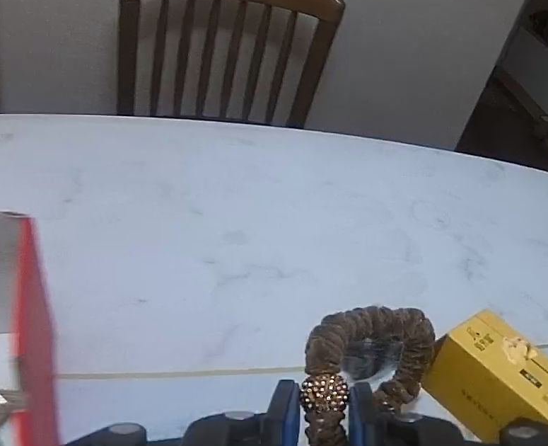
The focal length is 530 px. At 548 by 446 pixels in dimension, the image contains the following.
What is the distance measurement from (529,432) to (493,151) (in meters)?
2.375

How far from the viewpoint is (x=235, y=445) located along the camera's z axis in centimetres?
10.3

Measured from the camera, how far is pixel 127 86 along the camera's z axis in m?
1.049

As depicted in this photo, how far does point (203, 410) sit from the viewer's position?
324mm

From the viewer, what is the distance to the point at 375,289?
43.5cm

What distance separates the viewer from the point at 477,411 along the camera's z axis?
0.178 meters

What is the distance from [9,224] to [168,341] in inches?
5.59

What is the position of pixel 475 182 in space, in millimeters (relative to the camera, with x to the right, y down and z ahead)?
(239, -51, 597)

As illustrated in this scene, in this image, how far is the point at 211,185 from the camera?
0.490m

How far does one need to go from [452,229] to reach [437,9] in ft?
2.894

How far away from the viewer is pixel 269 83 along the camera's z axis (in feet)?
3.780

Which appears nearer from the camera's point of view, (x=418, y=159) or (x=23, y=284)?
(x=23, y=284)

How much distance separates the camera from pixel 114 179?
47.1 centimetres

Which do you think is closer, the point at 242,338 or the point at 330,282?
the point at 242,338

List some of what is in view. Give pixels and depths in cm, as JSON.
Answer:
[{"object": "brown fabric hair scrunchie", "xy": [375, 343], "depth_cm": 16.9}, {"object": "wooden chair", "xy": [225, 42], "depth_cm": 108.8}, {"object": "yellow box", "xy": [516, 381], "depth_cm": 16.6}, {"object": "white table", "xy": [212, 211], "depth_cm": 46.5}]

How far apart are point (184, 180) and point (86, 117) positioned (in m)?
0.145

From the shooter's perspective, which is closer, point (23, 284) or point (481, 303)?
point (23, 284)

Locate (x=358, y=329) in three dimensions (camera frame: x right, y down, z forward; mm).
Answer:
(27, 34, 167)
